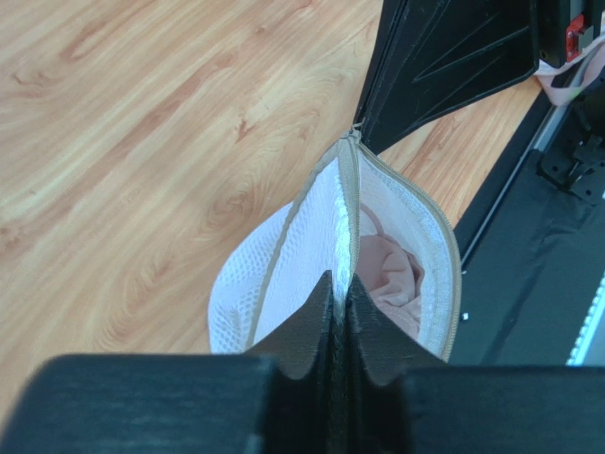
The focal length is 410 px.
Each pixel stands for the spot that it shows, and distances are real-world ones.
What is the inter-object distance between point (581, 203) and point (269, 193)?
30.3cm

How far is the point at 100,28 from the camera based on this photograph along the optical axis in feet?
1.26

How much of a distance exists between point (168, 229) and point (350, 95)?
0.678 ft

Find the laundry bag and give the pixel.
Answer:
(293, 255)

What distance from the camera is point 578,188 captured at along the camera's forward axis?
376 mm

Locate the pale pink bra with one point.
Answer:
(393, 274)

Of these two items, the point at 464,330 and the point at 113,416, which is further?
the point at 464,330

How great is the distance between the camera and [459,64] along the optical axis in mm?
168

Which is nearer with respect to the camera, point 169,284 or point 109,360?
point 109,360

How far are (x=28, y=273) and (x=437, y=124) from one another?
14.41 inches

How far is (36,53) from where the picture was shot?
371 mm

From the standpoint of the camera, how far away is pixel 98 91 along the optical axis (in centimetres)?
36.6

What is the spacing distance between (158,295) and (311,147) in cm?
17.7

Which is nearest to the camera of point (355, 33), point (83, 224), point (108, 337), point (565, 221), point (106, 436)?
point (106, 436)

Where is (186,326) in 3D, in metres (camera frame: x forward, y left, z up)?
(0.314, 0.086, -0.075)

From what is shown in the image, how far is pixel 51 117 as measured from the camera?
354mm

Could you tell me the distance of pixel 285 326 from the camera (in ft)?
0.31

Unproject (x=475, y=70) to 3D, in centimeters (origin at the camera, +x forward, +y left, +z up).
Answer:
(17.2, -7.6, 6.9)

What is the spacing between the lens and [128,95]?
368mm
